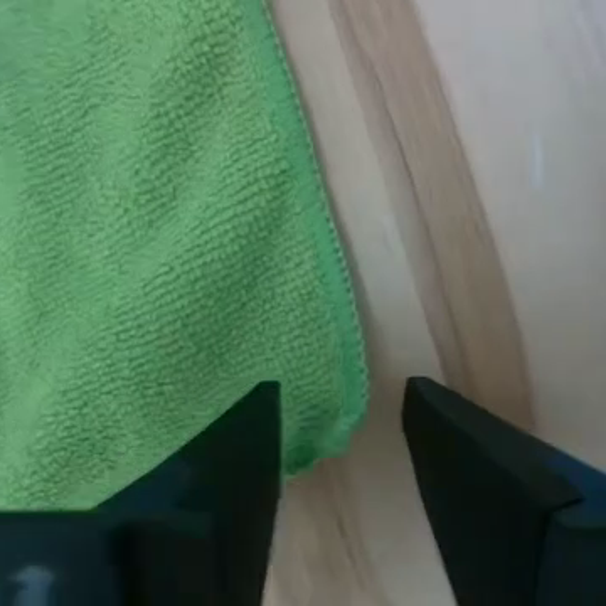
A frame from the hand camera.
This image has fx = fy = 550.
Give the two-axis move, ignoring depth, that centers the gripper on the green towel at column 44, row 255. Left: 6.5cm, then up: 2.5cm
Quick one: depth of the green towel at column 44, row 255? 12.1cm
